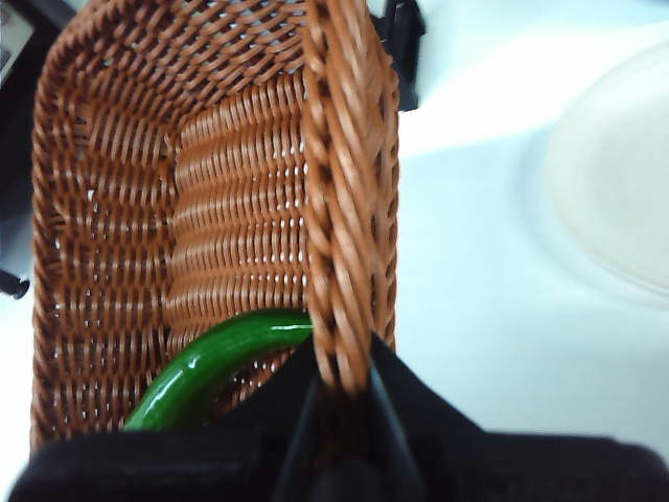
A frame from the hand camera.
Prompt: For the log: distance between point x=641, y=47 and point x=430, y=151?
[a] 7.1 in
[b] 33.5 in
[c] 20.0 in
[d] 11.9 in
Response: a

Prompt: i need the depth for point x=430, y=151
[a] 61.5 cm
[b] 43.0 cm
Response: b

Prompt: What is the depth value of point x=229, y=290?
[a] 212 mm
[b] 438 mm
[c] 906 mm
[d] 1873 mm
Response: a

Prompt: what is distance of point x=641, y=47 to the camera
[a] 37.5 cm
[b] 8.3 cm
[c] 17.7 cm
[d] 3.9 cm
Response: a

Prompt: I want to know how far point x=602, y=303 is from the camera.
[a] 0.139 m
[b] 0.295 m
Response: b

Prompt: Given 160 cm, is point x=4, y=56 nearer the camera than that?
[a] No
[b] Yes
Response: b

